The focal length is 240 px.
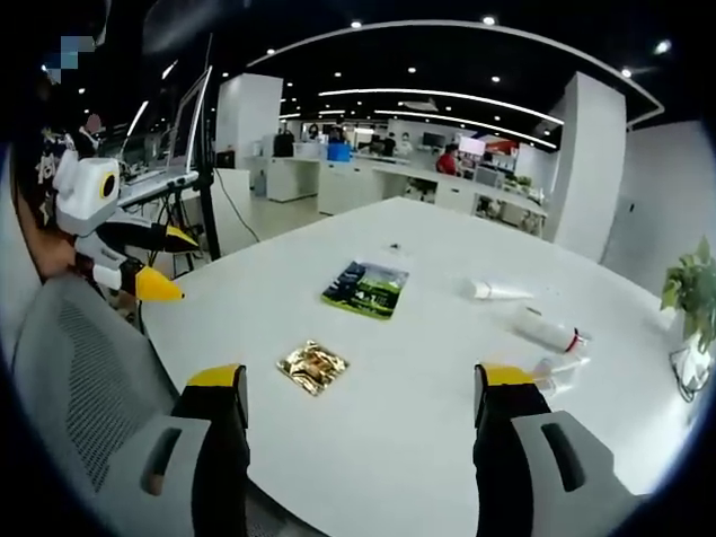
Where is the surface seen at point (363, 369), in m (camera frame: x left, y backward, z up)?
(-0.007, -0.268, -0.121)

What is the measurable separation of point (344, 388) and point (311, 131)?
5.817 m

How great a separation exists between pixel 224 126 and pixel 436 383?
5337 mm

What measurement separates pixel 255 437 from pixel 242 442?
16.0cm

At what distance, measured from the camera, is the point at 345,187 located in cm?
287.6

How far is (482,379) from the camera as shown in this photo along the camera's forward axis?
8.8 cm

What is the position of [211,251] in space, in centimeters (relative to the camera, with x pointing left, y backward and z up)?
(46.7, -65.6, 5.4)

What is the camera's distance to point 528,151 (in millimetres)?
4267

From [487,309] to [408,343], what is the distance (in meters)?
0.182

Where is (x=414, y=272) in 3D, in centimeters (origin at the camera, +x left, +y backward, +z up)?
(-11.7, -48.5, -0.8)

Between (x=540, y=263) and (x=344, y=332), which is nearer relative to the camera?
(x=344, y=332)

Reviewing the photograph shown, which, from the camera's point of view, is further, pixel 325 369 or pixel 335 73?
pixel 335 73

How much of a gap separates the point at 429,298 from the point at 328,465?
0.315 meters

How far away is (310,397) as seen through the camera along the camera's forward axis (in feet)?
0.741

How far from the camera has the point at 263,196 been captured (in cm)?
394.2

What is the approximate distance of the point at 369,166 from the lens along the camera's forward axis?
2.636 m

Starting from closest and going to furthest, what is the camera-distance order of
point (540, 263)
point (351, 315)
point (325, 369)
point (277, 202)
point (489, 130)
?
point (325, 369) → point (351, 315) → point (540, 263) → point (277, 202) → point (489, 130)

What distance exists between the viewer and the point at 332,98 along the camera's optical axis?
4890 mm

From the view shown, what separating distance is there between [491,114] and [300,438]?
6806mm

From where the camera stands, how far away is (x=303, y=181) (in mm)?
3731

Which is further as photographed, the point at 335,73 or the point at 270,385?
the point at 335,73

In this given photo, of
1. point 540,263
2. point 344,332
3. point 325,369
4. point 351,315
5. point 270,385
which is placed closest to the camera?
point 270,385

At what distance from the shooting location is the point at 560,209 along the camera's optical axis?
182.4cm
